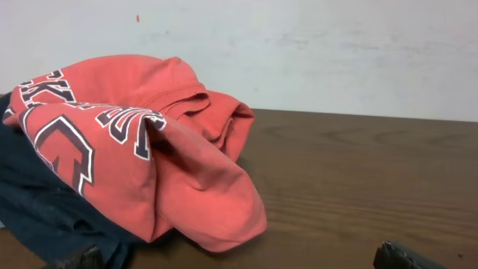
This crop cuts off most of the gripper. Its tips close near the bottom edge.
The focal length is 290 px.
the dark navy garment at <9, 186> lateral side vs the fingertips:
Left
range to the coral-red T-shirt at <142, 147> from gripper tips:
12.5 cm
the dark navy garment at <9, 186> distance from lens:
26.7 cm
